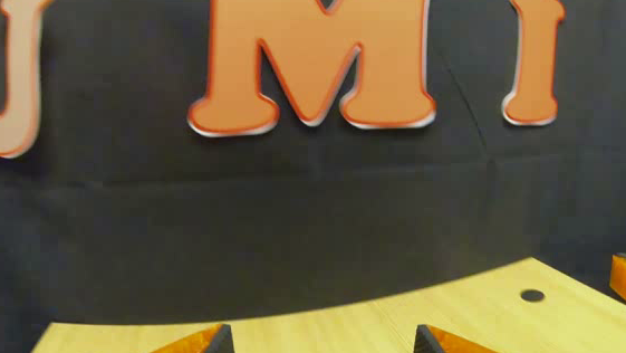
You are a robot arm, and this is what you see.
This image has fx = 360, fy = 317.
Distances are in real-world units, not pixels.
what is distance between the point at [142, 208] and the point at [73, 165]
Use a full sentence.
=> Measured in 3D, the distance from the point at [142, 208] to the point at [73, 165] is 12.5 centimeters.
Which one is less deep in the scene, the point at [239, 240] or the point at [398, 24]? Use a full sentence.
=> Of the point at [239, 240] and the point at [398, 24], nearest the camera position is the point at [398, 24].
Now find how far the point at [578, 341] is from the point at [218, 198]. Use a full sentence.
=> The segment joining the point at [218, 198] and the point at [578, 341] has a length of 65.7 centimeters.
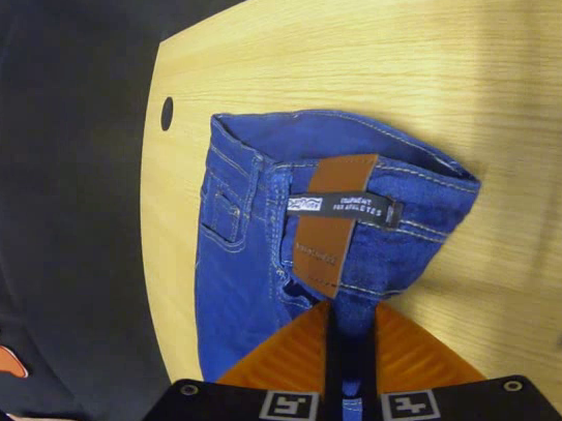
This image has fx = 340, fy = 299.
what is distance between the waist at [343, 215] and the point at [262, 301]
Use a full sentence.
=> Measured in 3D, the distance from the waist at [343, 215] to the point at [262, 301] is 17.0 centimeters.
Which one is less deep in the scene, the point at [66, 234] or the waist at [343, 215]? Use a full sentence.
=> Of the point at [66, 234] and the waist at [343, 215], nearest the camera position is the waist at [343, 215].
Now find how far the point at [402, 52] is from the point at [118, 370]. Use a full sentence.
=> The segment joining the point at [118, 370] and the point at [402, 52] has a length of 97.8 centimeters.
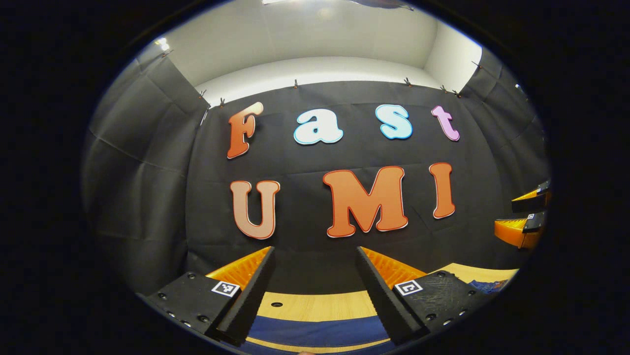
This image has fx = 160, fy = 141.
what is distance between the point at [201, 269] and the point at [377, 136]
Use a full sentence.
=> Measured in 3D, the distance from the point at [201, 269] to the point at [377, 136] is 122.3 centimeters.
Now find how far the point at [207, 175] is from the point at [430, 222]. Use a full sentence.
=> The segment joining the point at [430, 222] and the point at [207, 175] has a length of 122.4 centimeters.
